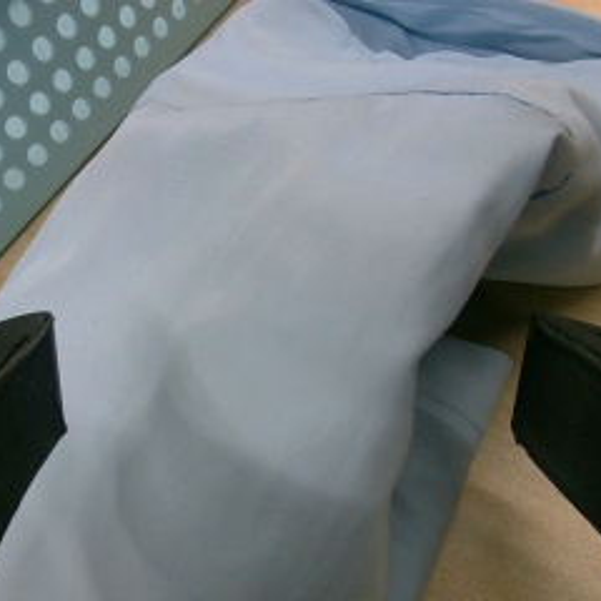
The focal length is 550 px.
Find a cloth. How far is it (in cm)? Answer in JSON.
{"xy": [386, 151], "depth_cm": 9.2}
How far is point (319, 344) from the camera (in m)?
0.083
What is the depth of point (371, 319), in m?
0.079
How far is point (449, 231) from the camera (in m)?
0.079
